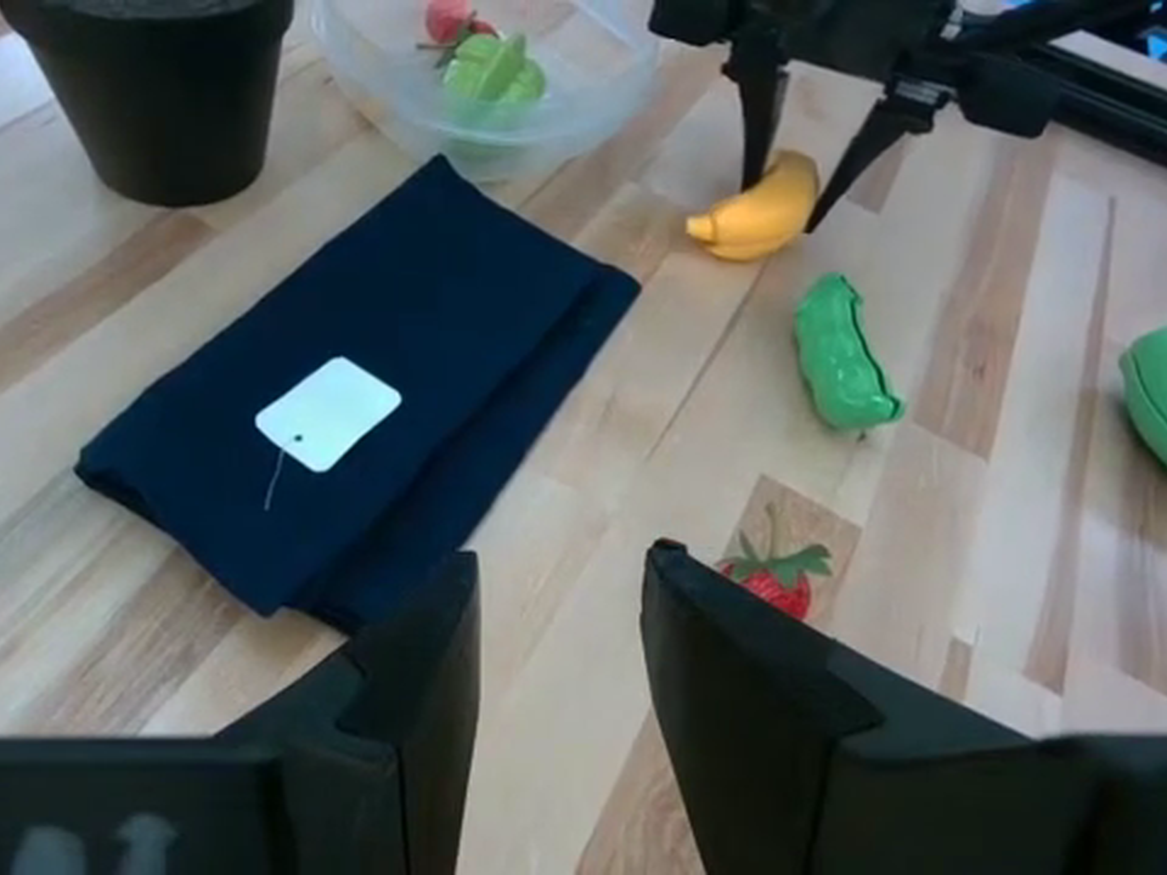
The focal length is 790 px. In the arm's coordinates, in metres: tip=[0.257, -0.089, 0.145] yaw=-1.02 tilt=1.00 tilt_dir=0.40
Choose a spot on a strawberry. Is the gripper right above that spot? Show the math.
Strawberry: at (771, 574)
Where the gripper would land: (403, 818)
Offset right in the image ≈ 0.117 m
Offset up in the image ≈ 0.075 m
Image right, in the arm's axes = (cos(yaw), sin(yaw)) = (cos(-1.02), sin(-1.02)) = (0.523, -0.852)
Image up, in the arm's axes = (-sin(yaw), cos(yaw)) = (0.852, 0.523)
Move = offset right × image right + offset up × image up = 0.117 × (0.523, -0.852) + 0.075 × (0.852, 0.523) = (0.125, -0.060) m
New position = tip + move = (0.257, -0.089) + (0.125, -0.060) = (0.382, -0.149) m
Length of the move = √(0.125² + (-0.060)²) = 0.139 m
Lined up (within 0.02 m)? 0.139 ≥ 0.02, so no
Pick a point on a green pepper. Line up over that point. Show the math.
Green pepper: at (857, 402)
Where the gripper would land: (403, 818)
Offset right in the image ≈ 0.177 m
Offset up in the image ≈ 0.160 m
Image right, in the arm's axes = (cos(yaw), sin(yaw)) = (cos(-1.02), sin(-1.02)) = (0.523, -0.852)
Image up, in the arm's axes = (-sin(yaw), cos(yaw)) = (0.852, 0.523)
Move = offset right × image right + offset up × image up = 0.177 × (0.523, -0.852) + 0.160 × (0.852, 0.523) = (0.229, -0.067) m
New position = tip + move = (0.257, -0.089) + (0.229, -0.067) = (0.486, -0.156) m
Length of the move = √(0.229² + (-0.067)²) = 0.239 m
Already lined up (within 0.02 m)? 0.239 ≥ 0.02, so no
